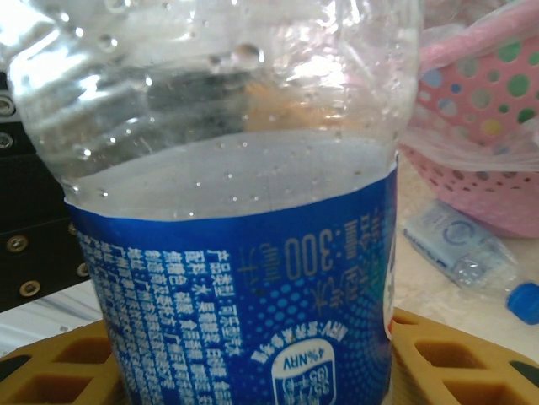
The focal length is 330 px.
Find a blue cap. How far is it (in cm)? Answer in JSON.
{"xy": [523, 301], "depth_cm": 27.0}
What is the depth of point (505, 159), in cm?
23.6
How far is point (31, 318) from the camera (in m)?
0.42
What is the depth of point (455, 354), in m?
0.07
